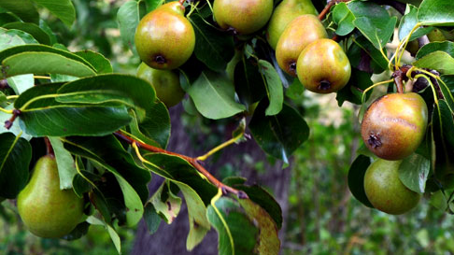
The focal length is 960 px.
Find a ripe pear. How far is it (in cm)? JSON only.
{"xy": [49, 203], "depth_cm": 93.4}
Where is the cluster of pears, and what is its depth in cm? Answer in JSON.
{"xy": [391, 148], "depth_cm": 85.8}
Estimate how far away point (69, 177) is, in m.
0.906
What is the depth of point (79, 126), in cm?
83.0
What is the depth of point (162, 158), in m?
0.917
